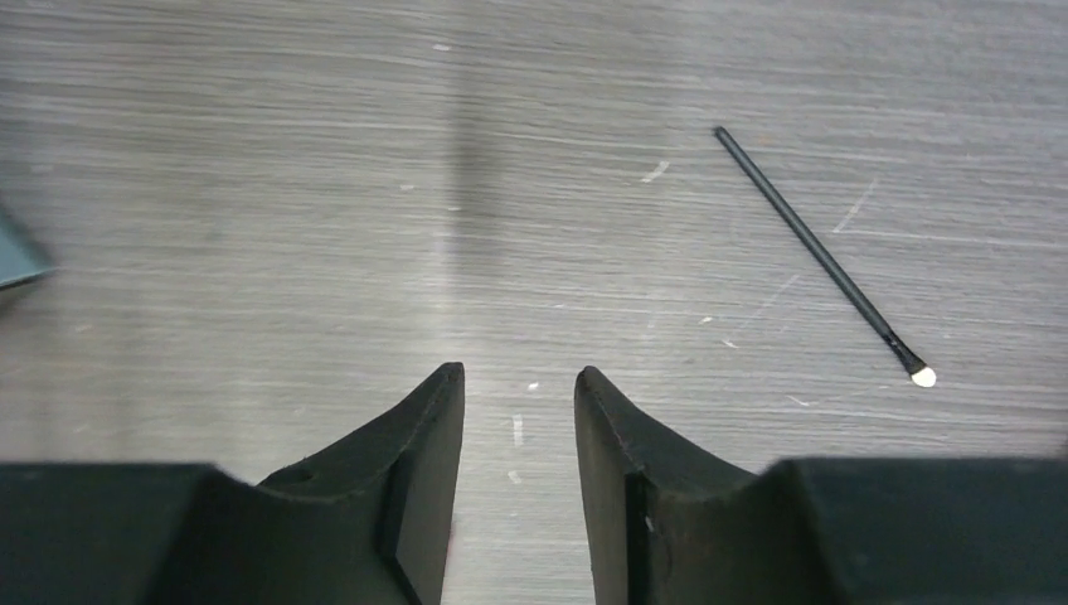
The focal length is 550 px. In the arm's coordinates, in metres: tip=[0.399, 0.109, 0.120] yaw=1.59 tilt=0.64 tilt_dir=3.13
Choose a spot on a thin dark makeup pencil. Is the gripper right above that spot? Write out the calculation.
Thin dark makeup pencil: at (921, 372)
Where the gripper would land: (515, 298)
Error right in the picture ≈ 0.198 m
Error up in the picture ≈ -0.039 m
Picture right, in the arm's axes = (cos(yaw), sin(yaw)) = (cos(1.59), sin(1.59)) = (-0.019, 1.000)
Picture up, in the arm's axes = (-sin(yaw), cos(yaw)) = (-1.000, -0.019)
Move = error right × picture right + error up × picture up = 0.198 × (-0.019, 1.000) + (-0.039) × (-1.000, -0.019) = (0.035, 0.199) m
New position = tip + move = (0.399, 0.109) + (0.035, 0.199) = (0.434, 0.308) m
Length of the move = √(0.035² + 0.199²) = 0.202 m
Lined up (within 0.02 m)? 0.202 ≥ 0.02, so no
